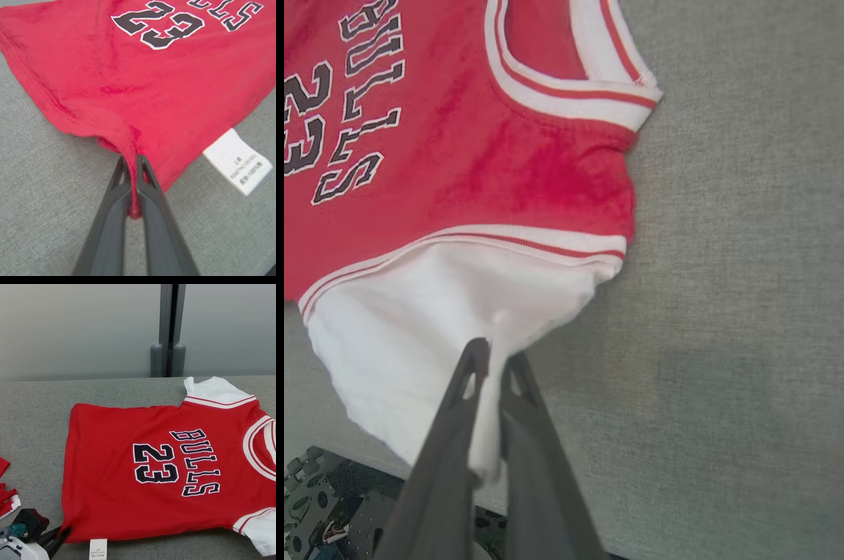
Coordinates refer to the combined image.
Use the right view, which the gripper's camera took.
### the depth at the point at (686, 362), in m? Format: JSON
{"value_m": 0.169}

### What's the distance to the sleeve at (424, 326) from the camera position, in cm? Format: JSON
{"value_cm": 13.5}

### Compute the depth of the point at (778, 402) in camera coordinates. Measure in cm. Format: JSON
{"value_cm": 15.8}

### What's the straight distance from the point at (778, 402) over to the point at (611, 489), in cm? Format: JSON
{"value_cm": 7.6}

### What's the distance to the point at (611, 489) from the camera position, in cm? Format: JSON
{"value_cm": 17.2}

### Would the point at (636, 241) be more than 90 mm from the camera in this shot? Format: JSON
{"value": true}

